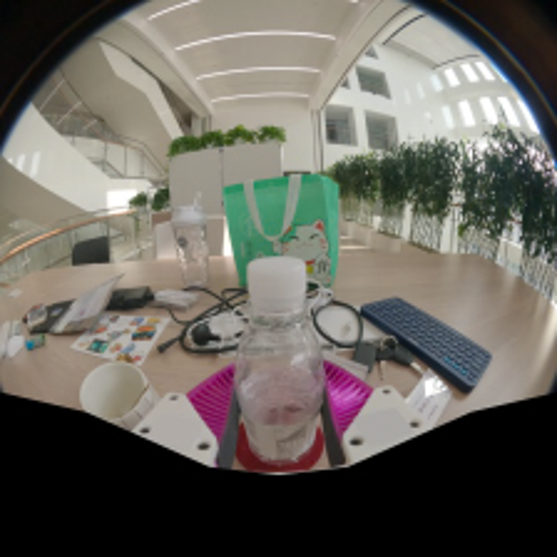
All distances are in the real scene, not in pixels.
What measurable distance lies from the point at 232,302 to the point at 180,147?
9.431ft

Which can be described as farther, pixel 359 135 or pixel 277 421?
pixel 359 135

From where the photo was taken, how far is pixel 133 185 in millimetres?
3892

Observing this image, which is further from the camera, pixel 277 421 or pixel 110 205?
pixel 110 205

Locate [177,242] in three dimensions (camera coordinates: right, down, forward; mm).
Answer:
(-237, -81, 461)

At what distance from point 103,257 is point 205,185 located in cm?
167.2

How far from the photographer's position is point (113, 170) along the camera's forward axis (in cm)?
336.1

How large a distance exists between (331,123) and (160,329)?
836.8 centimetres

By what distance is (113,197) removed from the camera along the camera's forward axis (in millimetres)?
3218

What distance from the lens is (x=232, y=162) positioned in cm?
239.4

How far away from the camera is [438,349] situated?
0.795 ft

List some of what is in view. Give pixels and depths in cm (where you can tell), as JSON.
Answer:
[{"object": "bench", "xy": [436, 279], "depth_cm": 52.6}, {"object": "water bottle", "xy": [279, 374]}]

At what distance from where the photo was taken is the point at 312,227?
444 millimetres

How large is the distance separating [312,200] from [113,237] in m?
4.832

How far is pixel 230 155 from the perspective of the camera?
2361 mm

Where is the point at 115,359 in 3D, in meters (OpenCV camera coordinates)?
(-0.266, 0.133, 0.254)

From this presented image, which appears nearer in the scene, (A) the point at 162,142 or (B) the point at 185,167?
(B) the point at 185,167

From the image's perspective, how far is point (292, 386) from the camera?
94 mm
